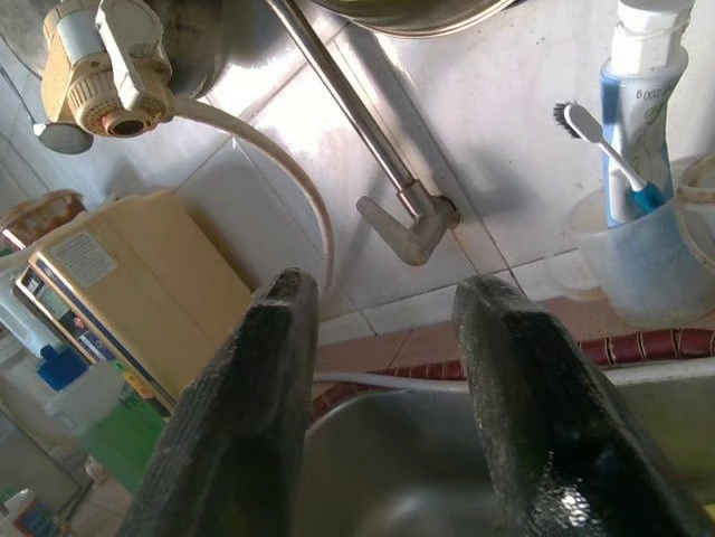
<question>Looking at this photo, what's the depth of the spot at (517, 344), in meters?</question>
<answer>0.070 m</answer>
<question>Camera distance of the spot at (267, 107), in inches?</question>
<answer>17.0 in</answer>
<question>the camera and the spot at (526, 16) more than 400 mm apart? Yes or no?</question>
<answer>no</answer>
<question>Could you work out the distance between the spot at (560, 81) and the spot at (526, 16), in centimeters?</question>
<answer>4.6 cm</answer>
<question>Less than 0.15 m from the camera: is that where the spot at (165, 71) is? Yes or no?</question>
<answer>no</answer>
